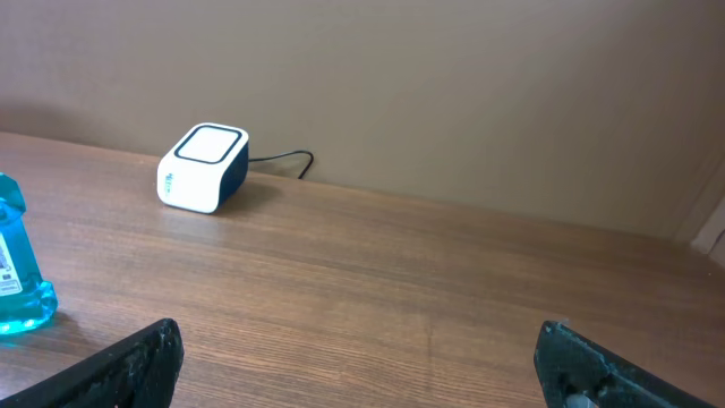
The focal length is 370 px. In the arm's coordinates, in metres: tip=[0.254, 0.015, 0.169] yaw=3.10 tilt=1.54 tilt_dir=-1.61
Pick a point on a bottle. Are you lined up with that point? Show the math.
Bottle: at (28, 300)
Going straight down, the gripper lands: below the image
Offset right in the image ≈ -0.240 m
Offset up in the image ≈ 0.150 m
Image right, in the arm's axes = (cos(yaw), sin(yaw)) = (cos(3.10), sin(3.10)) = (-0.999, 0.042)
Image up, in the arm's axes = (-sin(yaw), cos(yaw)) = (-0.042, -0.999)
Move = offset right × image right + offset up × image up = -0.240 × (-0.999, 0.042) + 0.150 × (-0.042, -0.999) = (0.233, -0.160) m
Target = tip + move = (0.254, 0.015) + (0.233, -0.160) = (0.487, -0.145) m
Length of the move = √(0.233² + (-0.160)²) = 0.283 m
Lined up (within 0.02 m)? 0.283 ≥ 0.02, so no
